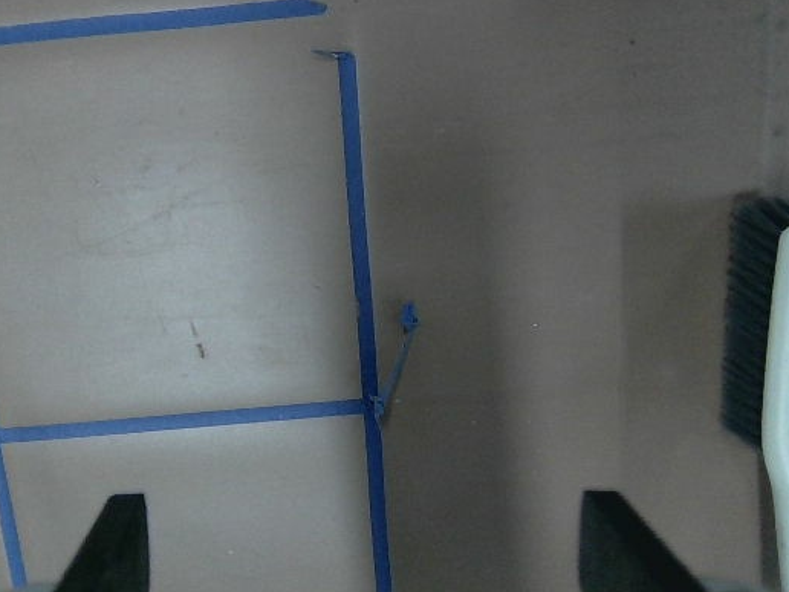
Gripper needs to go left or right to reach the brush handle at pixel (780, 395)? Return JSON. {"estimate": "right"}
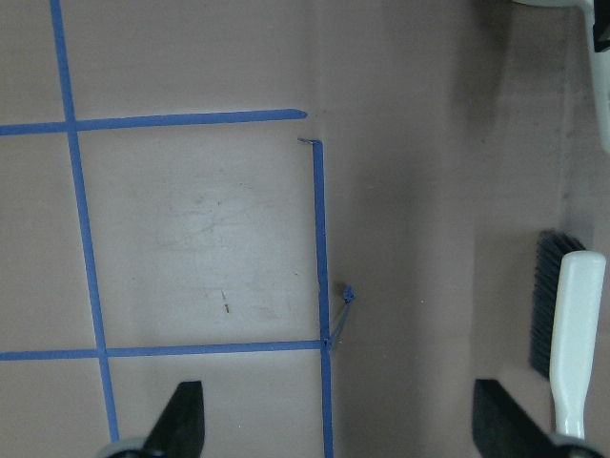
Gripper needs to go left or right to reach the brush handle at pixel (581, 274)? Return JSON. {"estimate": "right"}
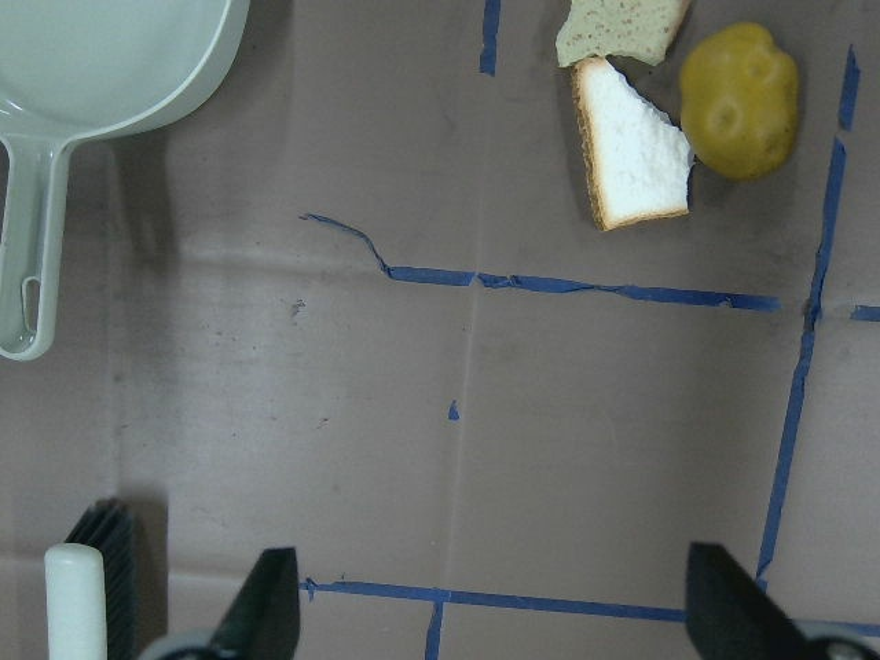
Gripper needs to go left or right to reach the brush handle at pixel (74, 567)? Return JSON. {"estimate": "left"}
